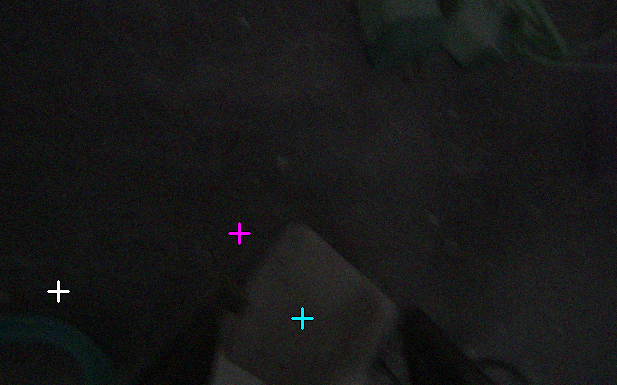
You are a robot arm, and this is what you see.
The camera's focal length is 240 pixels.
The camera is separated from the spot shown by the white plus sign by 9 centimetres.
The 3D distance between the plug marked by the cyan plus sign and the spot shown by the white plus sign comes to 9 centimetres.
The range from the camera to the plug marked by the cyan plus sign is 9 centimetres.
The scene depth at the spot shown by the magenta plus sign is 12 centimetres.
